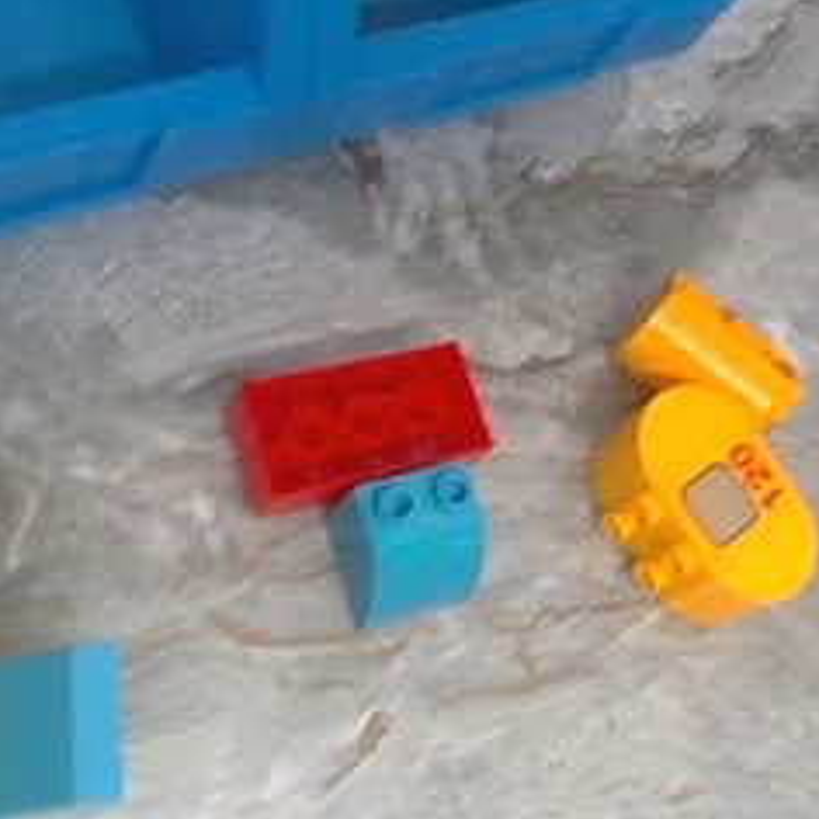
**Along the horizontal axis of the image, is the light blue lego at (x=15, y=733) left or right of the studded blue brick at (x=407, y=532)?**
left

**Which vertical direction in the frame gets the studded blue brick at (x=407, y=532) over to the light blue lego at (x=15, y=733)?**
down

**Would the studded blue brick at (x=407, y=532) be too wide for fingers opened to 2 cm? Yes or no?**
yes

